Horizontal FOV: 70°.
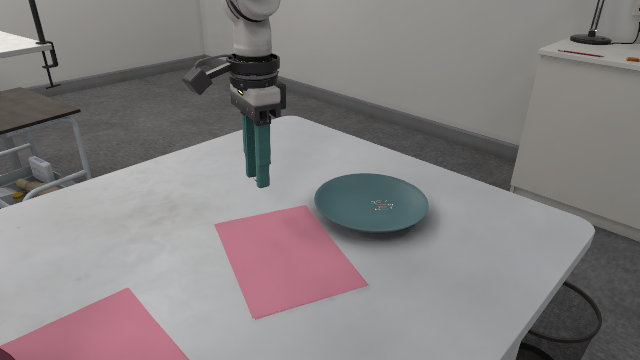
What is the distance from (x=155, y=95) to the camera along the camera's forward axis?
367.0 centimetres

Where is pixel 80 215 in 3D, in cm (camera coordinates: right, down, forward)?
(-37.1, 5.5, 71.2)

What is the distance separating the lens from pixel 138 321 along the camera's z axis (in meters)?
0.52

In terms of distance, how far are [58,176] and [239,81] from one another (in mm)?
1403

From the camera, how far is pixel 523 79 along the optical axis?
2.49 meters

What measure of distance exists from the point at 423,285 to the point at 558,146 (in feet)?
5.78

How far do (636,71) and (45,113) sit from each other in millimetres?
2091

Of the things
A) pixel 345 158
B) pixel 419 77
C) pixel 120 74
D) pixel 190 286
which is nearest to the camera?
pixel 190 286

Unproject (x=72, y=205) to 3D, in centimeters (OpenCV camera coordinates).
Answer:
(-39.7, 4.1, 73.8)

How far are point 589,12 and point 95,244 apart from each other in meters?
2.37

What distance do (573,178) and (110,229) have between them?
6.523ft

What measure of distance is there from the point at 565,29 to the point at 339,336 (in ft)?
7.59

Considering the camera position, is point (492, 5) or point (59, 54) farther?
point (59, 54)

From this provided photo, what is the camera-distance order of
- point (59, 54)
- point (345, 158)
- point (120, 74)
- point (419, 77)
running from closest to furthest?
point (345, 158), point (419, 77), point (59, 54), point (120, 74)

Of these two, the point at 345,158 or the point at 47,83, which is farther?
the point at 47,83

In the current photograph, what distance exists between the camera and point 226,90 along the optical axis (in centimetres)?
381.0

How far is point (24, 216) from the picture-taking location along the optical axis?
70.7 centimetres

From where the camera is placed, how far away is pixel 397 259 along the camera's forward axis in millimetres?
625

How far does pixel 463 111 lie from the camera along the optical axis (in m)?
2.79

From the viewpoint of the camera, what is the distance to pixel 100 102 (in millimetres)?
3503

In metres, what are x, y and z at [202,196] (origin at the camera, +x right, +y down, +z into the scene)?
(-0.196, 0.028, 0.768)

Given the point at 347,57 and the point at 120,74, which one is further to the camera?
the point at 120,74

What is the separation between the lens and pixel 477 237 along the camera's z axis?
0.67 m
